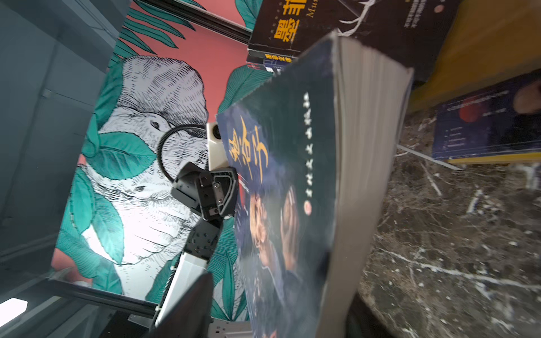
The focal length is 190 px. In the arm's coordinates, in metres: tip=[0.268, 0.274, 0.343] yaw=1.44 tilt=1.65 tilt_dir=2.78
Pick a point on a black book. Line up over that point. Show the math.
Black book: pixel (404, 28)
Going straight down, the gripper lands: right of the picture
Error right in the picture ≈ 0.201 m, after correcting for the viewing angle (in raw pixels, the point is left of the landing spot)
Error up in the picture ≈ 0.136 m
Picture right, in the arm's axes = (cos(yaw), sin(yaw)) = (cos(1.44), sin(1.44)) = (0.130, 0.991)
Picture up, in the arm's axes = (-sin(yaw), cos(yaw)) = (-0.991, 0.130)
Move = error right * picture right + error up * picture up = 0.201 * (0.130, 0.991) + 0.136 * (-0.991, 0.130) = (-0.109, 0.217) m
Goal = tip + move = (0.268, 0.274) + (-0.109, 0.217) = (0.159, 0.491) m
Length of the move = sqrt((-0.109)^2 + 0.217^2) = 0.243 m
Lined up to begin with (within 0.02 m)? 0.243 >= 0.02, so no
